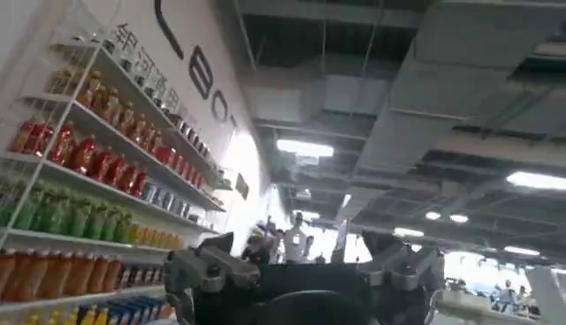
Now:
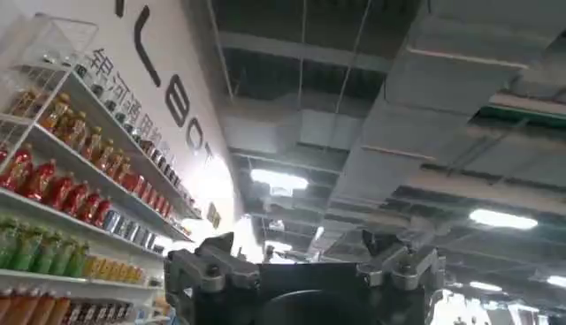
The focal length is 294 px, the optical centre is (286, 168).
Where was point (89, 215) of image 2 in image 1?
[129, 187]
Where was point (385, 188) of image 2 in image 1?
[413, 153]
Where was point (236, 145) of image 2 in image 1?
[260, 115]
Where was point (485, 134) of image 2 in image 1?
[528, 90]
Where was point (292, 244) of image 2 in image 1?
[319, 212]
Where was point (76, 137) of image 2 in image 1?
[111, 112]
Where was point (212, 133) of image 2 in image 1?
[236, 105]
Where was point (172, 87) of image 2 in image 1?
[194, 59]
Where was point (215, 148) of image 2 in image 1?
[240, 120]
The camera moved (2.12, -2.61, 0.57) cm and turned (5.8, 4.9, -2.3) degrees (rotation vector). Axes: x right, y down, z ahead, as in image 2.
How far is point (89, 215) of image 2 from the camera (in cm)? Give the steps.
Same point in image 1: (129, 187)
Lens distortion: small
With the camera's turn undone = (129, 187) rotated by (-5.8, -4.9, 2.3) degrees = (92, 212)
Parallax in x = 92 - 89 = 3 px, too small to triangulate
Depth: about 195.0 cm
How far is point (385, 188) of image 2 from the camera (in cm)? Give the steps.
Same point in image 1: (413, 153)
Lens distortion: small
With the camera's turn undone = (413, 153) rotated by (-5.8, -4.9, 2.3) degrees = (384, 187)
Parallax in x = 384 - 385 = -1 px, too small to triangulate
Depth: about 556.6 cm
